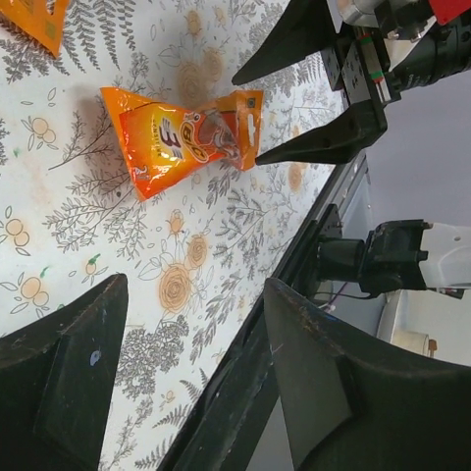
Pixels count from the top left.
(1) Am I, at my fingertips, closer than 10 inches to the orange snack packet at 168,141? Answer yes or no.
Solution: Yes
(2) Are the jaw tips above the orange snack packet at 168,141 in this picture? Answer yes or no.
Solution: No
